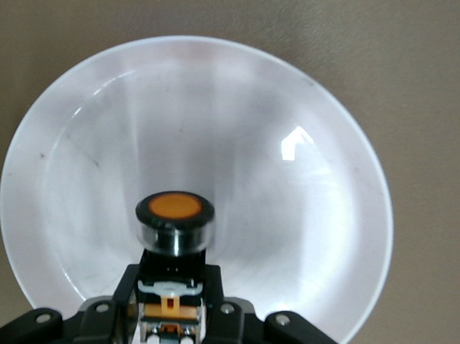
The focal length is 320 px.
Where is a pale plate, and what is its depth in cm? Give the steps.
Position in the image: (212, 118)
Endpoints: (4, 164), (389, 201)
Apparent size = sqrt((389 - 4)^2 + (201 - 164)^2) = 387 px
Actual size ≈ 17.9 cm
Depth = focal length * actual size / apparent size = 320 * 17.9 / 387 = 14.8 cm
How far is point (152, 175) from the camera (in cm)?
15.8
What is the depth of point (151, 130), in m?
0.152
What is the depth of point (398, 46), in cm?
13.6
